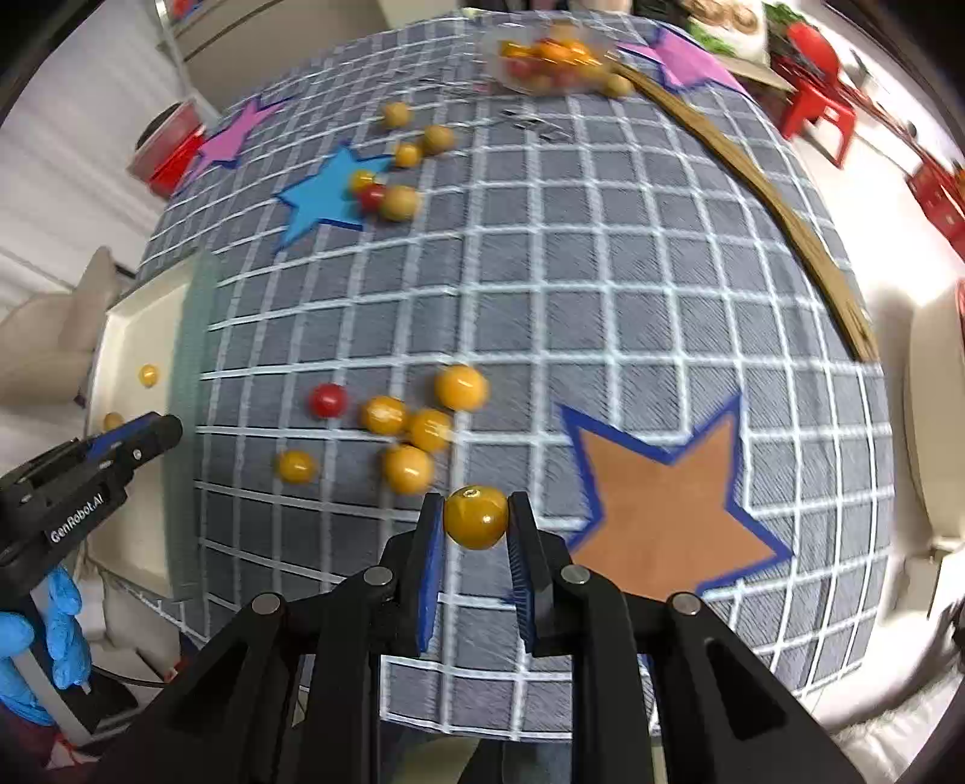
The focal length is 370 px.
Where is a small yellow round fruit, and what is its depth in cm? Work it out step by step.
Position in the image: (474, 512)
Edges: (475, 485), (475, 549)
Apparent size = 549 - 485 = 64 px
Actual size ~ 2.0 cm
Distance from the camera = focal length * actual size / apparent size = 370 * 2.0 / 64 = 11.6 cm
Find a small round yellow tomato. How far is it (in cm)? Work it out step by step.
Position in the image: (383, 415)
Edges: (383, 395), (383, 435)
Apparent size = 435 - 395 = 40 px
Actual size ~ 2.0 cm
Distance from the camera = focal length * actual size / apparent size = 370 * 2.0 / 40 = 18.5 cm
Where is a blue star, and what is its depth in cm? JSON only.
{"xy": [319, 197], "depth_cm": 25.5}
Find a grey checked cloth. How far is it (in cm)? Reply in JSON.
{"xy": [601, 271], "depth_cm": 19.6}
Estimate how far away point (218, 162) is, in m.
0.33
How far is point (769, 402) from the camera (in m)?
0.16
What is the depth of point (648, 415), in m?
0.18
